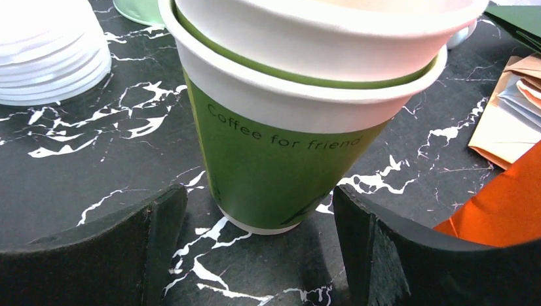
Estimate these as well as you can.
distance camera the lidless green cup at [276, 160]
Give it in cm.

8.8 centimeters

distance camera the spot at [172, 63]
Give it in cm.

23.8 centimeters

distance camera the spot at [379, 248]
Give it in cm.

8.8 centimeters

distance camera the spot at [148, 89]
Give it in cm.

21.4 centimeters

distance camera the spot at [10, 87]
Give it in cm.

17.8 centimeters

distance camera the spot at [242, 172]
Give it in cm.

10.2 centimeters

